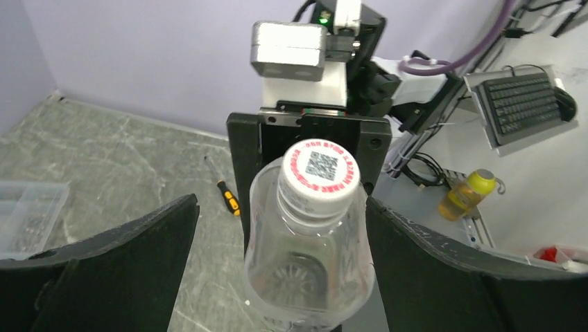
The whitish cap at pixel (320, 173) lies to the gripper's right.
